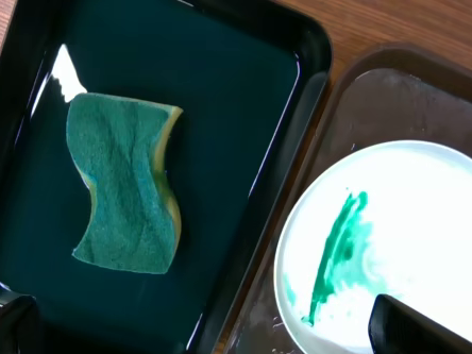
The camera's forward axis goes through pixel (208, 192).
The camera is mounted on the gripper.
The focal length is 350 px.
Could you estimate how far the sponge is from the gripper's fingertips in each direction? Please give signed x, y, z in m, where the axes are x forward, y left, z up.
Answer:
(0.121, 0.053, 0.075)
